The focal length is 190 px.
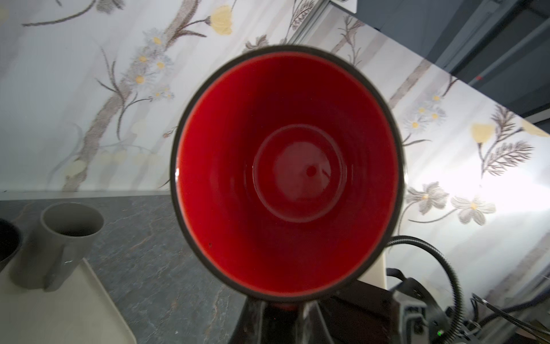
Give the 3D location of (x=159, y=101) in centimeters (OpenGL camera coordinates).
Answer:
(-34.0, 18.1, -53.9)

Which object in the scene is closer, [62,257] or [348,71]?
[348,71]

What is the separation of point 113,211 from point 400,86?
95.2 centimetres

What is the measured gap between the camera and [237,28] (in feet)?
1.93

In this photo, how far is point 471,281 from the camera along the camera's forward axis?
1.880ft

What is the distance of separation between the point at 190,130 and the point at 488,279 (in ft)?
2.86

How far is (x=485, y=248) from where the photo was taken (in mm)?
572

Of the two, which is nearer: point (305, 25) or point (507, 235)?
point (507, 235)

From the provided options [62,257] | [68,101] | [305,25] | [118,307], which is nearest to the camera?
[62,257]

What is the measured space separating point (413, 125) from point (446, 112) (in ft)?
0.34

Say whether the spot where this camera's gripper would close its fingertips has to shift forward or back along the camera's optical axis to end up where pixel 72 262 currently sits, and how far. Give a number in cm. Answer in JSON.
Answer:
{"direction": "forward", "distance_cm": 20.8}

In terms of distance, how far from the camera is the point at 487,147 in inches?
23.18

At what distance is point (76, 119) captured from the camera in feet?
1.38

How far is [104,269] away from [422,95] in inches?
38.55

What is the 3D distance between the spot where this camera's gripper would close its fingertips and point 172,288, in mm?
504

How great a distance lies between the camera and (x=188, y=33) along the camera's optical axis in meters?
0.49

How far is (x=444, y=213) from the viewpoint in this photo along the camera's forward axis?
606 mm

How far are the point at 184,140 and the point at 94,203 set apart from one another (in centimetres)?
61.1

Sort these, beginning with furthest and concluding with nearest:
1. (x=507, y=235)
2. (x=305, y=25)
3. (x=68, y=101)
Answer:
(x=305, y=25)
(x=507, y=235)
(x=68, y=101)

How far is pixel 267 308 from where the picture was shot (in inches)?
2.83

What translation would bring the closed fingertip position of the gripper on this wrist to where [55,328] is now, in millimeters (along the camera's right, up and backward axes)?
(-344, -177, -198)

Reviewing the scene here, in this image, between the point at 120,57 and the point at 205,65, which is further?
the point at 205,65

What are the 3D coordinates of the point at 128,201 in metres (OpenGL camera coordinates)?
(-0.448, -0.087, -0.565)

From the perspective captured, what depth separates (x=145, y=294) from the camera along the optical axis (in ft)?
1.36

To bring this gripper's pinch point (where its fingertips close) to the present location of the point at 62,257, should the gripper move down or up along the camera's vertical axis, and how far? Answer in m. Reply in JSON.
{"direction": "down", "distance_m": 0.075}

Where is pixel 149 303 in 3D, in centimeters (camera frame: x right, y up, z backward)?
(-27.9, -26.7, -41.0)

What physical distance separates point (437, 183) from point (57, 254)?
91.0 cm
